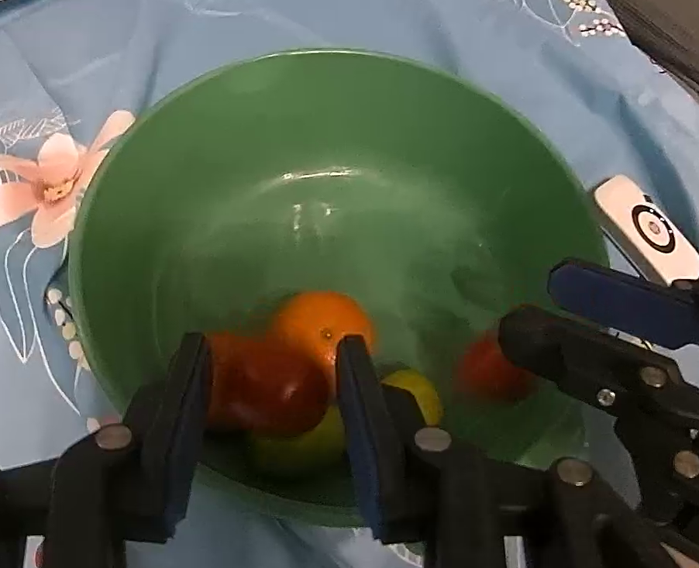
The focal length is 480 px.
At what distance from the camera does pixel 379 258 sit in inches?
9.63

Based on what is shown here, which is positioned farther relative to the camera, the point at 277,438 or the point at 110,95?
the point at 110,95

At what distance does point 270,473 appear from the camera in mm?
164

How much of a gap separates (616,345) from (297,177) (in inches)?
7.42

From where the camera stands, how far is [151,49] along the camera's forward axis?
0.962 ft

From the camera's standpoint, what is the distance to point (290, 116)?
0.23 meters

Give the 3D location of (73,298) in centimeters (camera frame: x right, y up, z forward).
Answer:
(-9.0, -0.7, 13.7)

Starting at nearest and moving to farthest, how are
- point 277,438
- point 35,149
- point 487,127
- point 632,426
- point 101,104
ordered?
point 632,426 < point 277,438 < point 487,127 < point 35,149 < point 101,104

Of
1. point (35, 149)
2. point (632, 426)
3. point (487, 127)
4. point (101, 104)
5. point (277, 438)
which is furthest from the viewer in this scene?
point (101, 104)

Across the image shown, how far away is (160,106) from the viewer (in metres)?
0.18

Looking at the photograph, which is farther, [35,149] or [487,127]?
[35,149]

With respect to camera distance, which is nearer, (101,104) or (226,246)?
(226,246)

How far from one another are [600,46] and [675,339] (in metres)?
0.41

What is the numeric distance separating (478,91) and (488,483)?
189 mm

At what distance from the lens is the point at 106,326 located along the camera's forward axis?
0.15 meters

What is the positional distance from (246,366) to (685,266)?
0.29m

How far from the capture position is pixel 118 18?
1.098 feet

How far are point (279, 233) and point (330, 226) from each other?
0.090 ft

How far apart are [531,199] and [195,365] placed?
6.80 inches

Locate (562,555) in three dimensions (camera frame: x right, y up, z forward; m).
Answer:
(0.035, -0.043, 0.060)

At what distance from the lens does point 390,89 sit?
227 millimetres

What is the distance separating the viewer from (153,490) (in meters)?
0.07

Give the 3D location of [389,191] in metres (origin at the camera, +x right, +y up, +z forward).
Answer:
(0.023, 0.051, 0.259)
